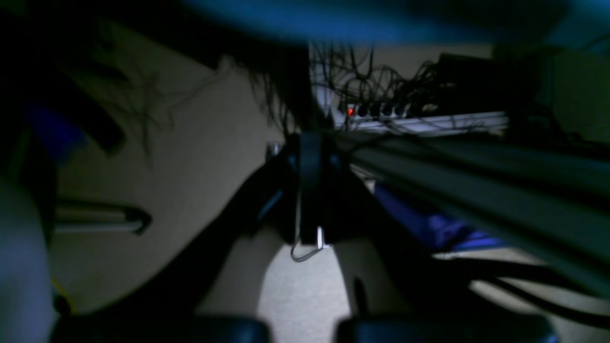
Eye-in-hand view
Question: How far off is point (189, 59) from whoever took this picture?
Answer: 78.1 cm.

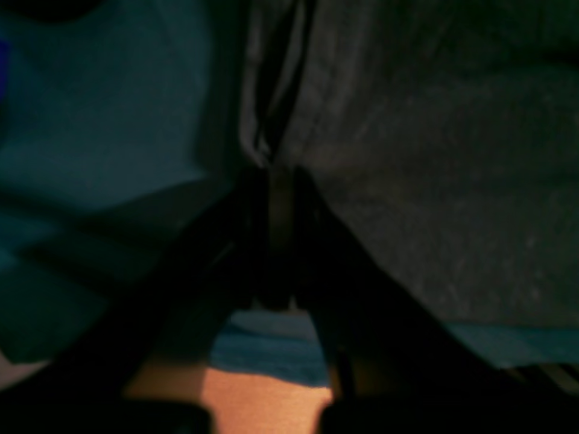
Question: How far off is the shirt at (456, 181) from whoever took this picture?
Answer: 11.6 cm.

